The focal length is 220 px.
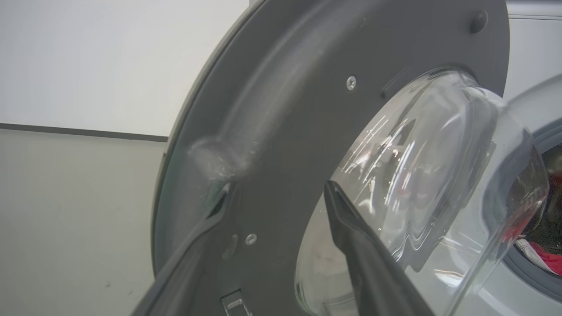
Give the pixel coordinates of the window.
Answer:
[421, 166]

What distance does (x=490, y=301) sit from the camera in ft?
1.358

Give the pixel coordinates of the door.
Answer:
[285, 110]
